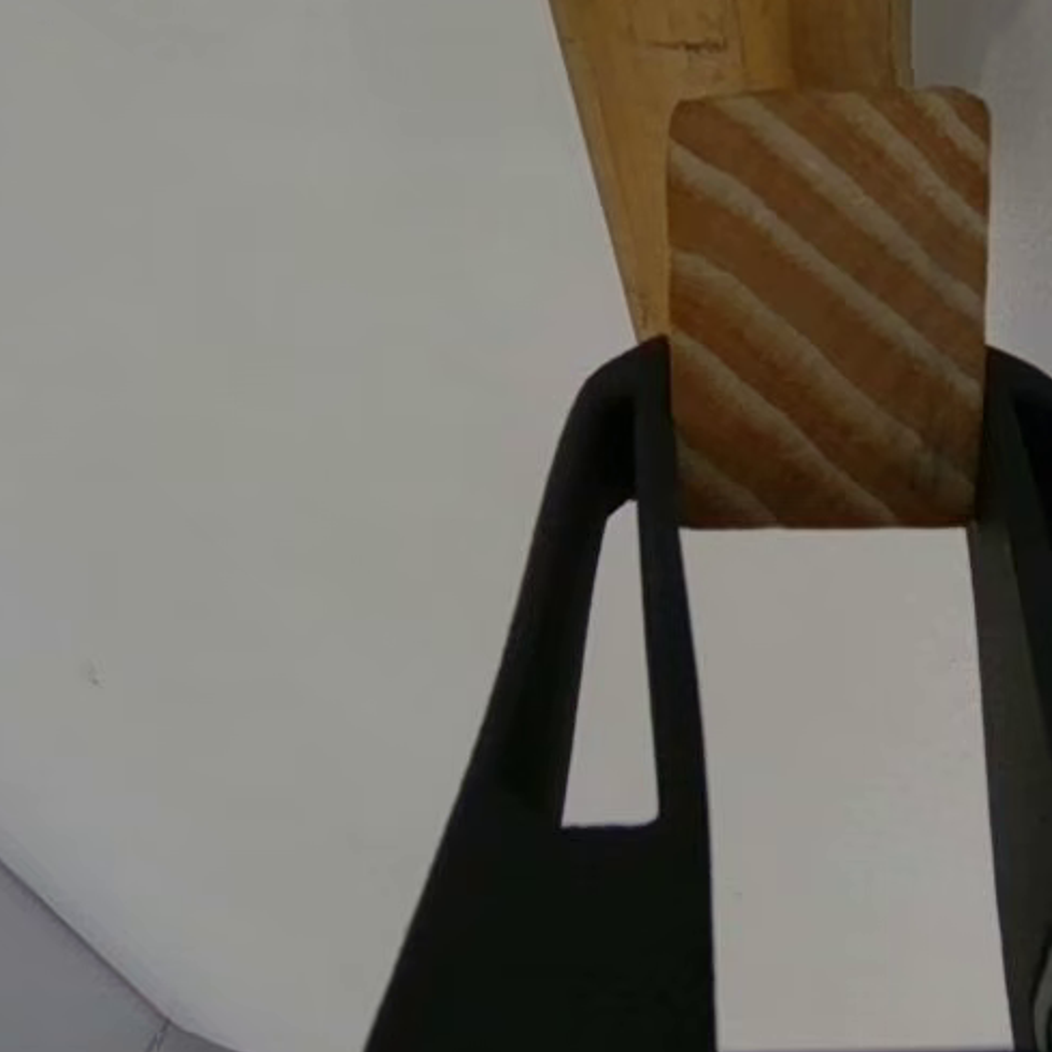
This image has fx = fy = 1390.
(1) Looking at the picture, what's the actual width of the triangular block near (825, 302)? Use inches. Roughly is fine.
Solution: I'd say 1 in.
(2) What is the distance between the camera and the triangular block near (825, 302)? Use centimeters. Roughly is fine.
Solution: 11 cm.
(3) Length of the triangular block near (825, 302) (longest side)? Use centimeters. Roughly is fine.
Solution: Probably 3 cm.
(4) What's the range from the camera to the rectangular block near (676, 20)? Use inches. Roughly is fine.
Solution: I'd say 5 in.
